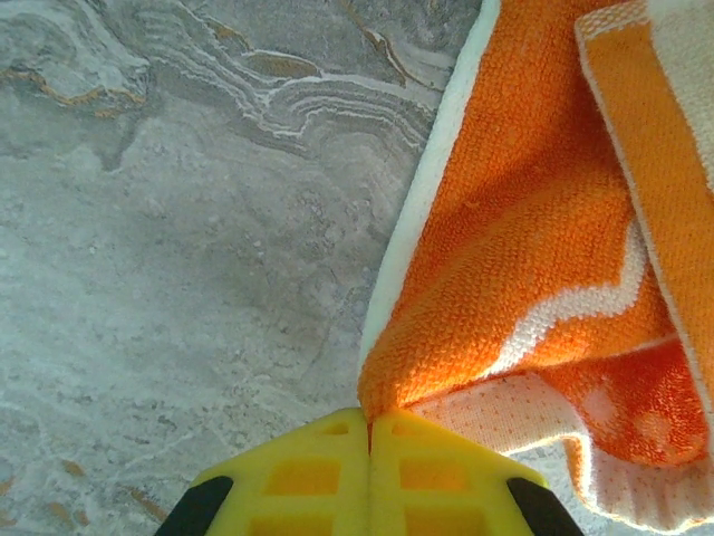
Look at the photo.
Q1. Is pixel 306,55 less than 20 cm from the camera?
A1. yep

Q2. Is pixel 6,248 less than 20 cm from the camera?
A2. yep

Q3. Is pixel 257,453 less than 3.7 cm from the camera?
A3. nope

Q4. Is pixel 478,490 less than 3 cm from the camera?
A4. nope

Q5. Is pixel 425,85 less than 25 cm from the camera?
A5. yep

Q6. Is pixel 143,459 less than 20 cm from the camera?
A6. yep

